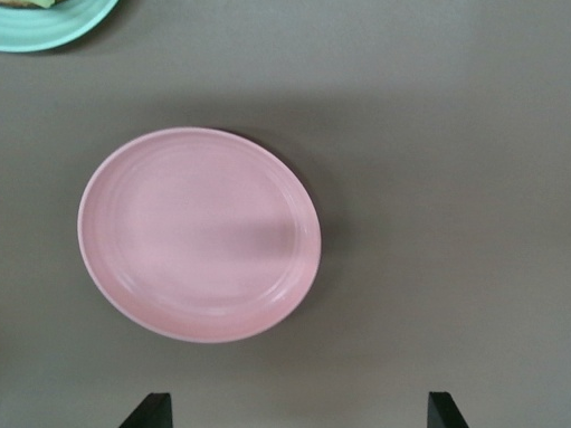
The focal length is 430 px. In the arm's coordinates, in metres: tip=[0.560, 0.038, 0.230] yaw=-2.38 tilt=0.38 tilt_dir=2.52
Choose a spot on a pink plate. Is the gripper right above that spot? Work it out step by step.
Pink plate: pixel (199, 232)
Going straight down, the gripper lands at: (295, 196)
Gap right in the image ≈ -0.086 m
Gap up in the image ≈ -0.035 m
Image right, in the arm's axes = (cos(yaw), sin(yaw)) = (cos(-2.38), sin(-2.38)) = (-0.724, -0.690)
Image up, in the arm's axes = (-sin(yaw), cos(yaw)) = (0.690, -0.724)
Move = gap right × image right + gap up × image up = -0.086 × (-0.724, -0.690) + (-0.035) × (0.690, -0.724) = (0.038, 0.085) m
Goal = tip + move = (0.560, 0.038) + (0.038, 0.085) = (0.598, 0.123) m
Length of the move = √(0.038² + 0.085²) = 0.093 m
Lined up (within 0.02 m)? 0.093 ≥ 0.02, so no
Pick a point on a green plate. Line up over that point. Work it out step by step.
Green plate: pixel (81, 26)
Going straight down, the gripper lands at: (295, 196)
Gap right in the image ≈ -0.142 m
Gap up in the image ≈ 0.130 m
Image right, in the arm's axes = (cos(yaw), sin(yaw)) = (cos(-2.38), sin(-2.38)) = (-0.724, -0.690)
Image up, in the arm's axes = (-sin(yaw), cos(yaw)) = (0.690, -0.724)
Move = gap right × image right + gap up × image up = -0.142 × (-0.724, -0.690) + 0.130 × (0.690, -0.724) = (0.193, 0.004) m
Goal = tip + move = (0.560, 0.038) + (0.193, 0.004) = (0.753, 0.042) m
Length of the move = √(0.193² + 0.004²) = 0.193 m
Lined up before moving (within 0.02 m)? 0.193 ≥ 0.02, so no
